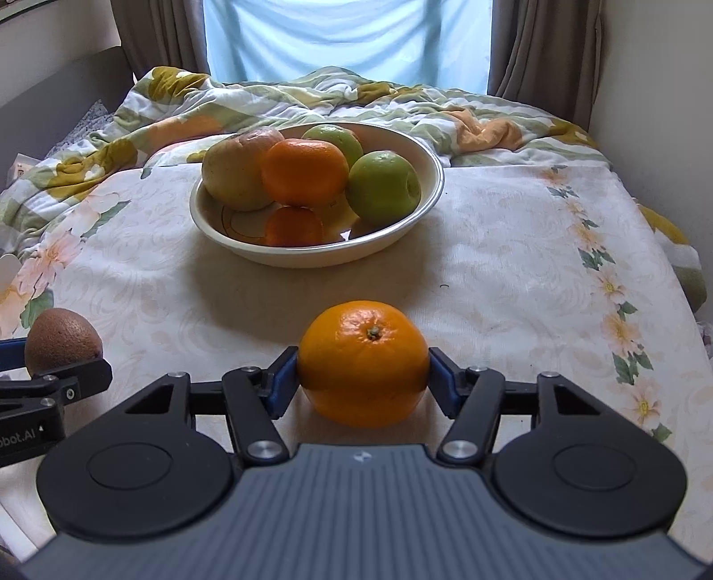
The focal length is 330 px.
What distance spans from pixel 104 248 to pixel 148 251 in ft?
0.21

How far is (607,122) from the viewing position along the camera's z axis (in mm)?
833

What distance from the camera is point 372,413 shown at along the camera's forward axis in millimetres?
110

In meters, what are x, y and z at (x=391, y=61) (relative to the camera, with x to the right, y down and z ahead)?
(0.134, -0.911, 1.213)

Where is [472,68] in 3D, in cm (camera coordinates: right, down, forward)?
(48.5, -89.0, 118.4)

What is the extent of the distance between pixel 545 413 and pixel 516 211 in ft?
0.74

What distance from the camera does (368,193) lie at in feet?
0.68

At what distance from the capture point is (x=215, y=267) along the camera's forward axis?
21.8 cm

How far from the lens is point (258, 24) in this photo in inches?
44.59

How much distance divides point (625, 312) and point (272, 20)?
5.234 feet

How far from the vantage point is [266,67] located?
1.28 m

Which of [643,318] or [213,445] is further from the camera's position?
[643,318]

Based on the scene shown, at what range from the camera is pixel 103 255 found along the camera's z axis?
0.23 metres

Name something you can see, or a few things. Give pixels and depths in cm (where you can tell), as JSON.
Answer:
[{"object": "pale blue window covering", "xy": [348, 35]}, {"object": "loose orange", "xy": [363, 362], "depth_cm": 10.8}]

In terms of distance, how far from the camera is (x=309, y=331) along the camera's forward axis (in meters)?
0.12

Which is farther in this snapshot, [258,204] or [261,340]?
[258,204]

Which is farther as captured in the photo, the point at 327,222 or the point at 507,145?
the point at 507,145

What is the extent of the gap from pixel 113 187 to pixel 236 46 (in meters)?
1.34
